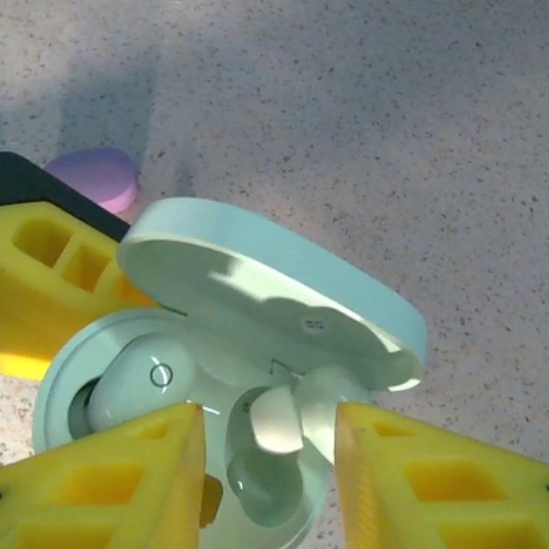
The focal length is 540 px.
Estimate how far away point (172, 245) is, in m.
0.087
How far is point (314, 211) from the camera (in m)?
0.355
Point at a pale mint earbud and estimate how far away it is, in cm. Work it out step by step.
Location: (152, 376)
Edge pixels: (90, 394), (191, 358)
Span in the image = sqrt((191 - 90)^2 + (394 - 358)^2) = 107 px
Actual span: about 1.9 cm
Distance from the camera = focal length * actual span / span in the image = 540 * 1.9 / 107 = 9.6 cm
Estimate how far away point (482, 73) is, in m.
0.406
